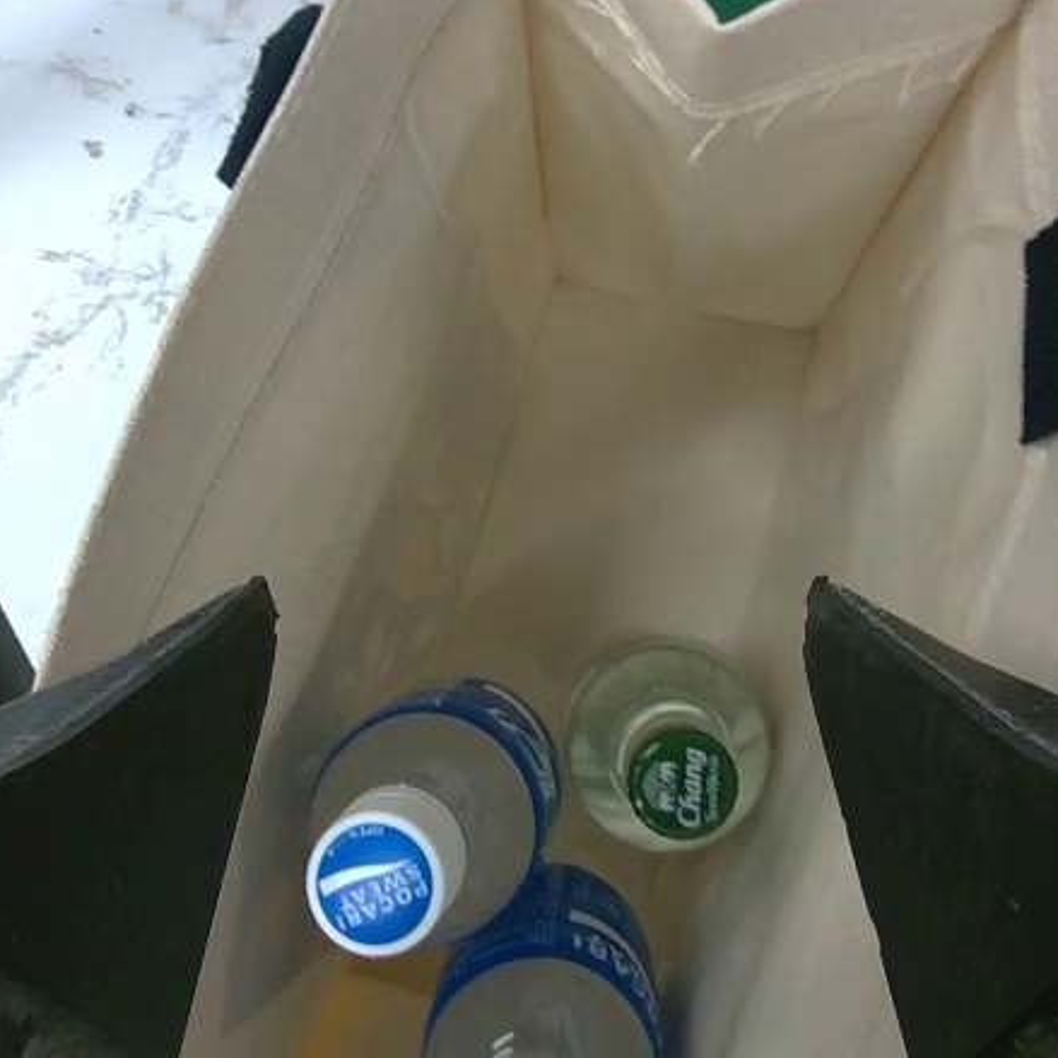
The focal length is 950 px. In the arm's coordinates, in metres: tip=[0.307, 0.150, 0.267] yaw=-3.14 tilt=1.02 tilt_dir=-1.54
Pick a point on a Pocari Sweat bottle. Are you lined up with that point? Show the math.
Pocari Sweat bottle: at (437, 798)
Spot straight below the gripper: (565, 620)
Offset right in the picture: about -0.027 m
Offset up in the picture: about -0.042 m
Picture right, in the arm's axes = (cos(yaw), sin(yaw)) = (cos(-3.14), sin(-3.14)) = (-1.000, -0.002)
Picture up, in the arm's axes = (-sin(yaw), cos(yaw)) = (0.002, -1.000)
Move = offset right * picture right + offset up * picture up = -0.027 * (-1.000, -0.002) + (-0.042) * (0.002, -1.000) = (0.027, 0.042) m
New position = tip + move = (0.307, 0.150) + (0.027, 0.042) = (0.334, 0.192) m
Distance to move = sqrt(0.027^2 + 0.042^2) = 0.050 m
Lined up (within 0.02 m)? 0.050 >= 0.02, so no
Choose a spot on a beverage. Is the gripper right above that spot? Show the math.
Beverage: at (666, 731)
Spot straight below the gripper: (565, 620)
Offset right in the picture: about 0.028 m
Offset up in the picture: about -0.028 m
Picture right, in the arm's axes = (cos(yaw), sin(yaw)) = (cos(-3.14), sin(-3.14)) = (-1.000, -0.002)
Picture up, in the arm's axes = (-sin(yaw), cos(yaw)) = (0.002, -1.000)
Move = offset right * picture right + offset up * picture up = 0.028 * (-1.000, -0.002) + (-0.028) * (0.002, -1.000) = (-0.028, 0.028) m
New position = tip + move = (0.307, 0.150) + (-0.028, 0.028) = (0.279, 0.178) m
Distance to move = sqrt((-0.028)^2 + 0.028^2) = 0.040 m
Lined up (within 0.02 m)? 0.040 >= 0.02, so no
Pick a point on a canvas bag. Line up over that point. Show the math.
Canvas bag: at (596, 324)
Spot straight below the gripper: (565, 620)
Offset right in the picture: about 0.014 m
Offset up in the picture: about 0.127 m
Picture right, in the arm's axes = (cos(yaw), sin(yaw)) = (cos(-3.14), sin(-3.14)) = (-1.000, -0.002)
Picture up, in the arm's axes = (-sin(yaw), cos(yaw)) = (0.002, -1.000)
Move = offset right * picture right + offset up * picture up = 0.014 * (-1.000, -0.002) + 0.127 * (0.002, -1.000) = (-0.014, -0.127) m
New position = tip + move = (0.307, 0.150) + (-0.014, -0.127) = (0.293, 0.023) m
Distance to move = sqrt((-0.014)^2 + (-0.127)^2) = 0.128 m
Lined up before moving (within 0.02 m)? 0.128 >= 0.02, so no
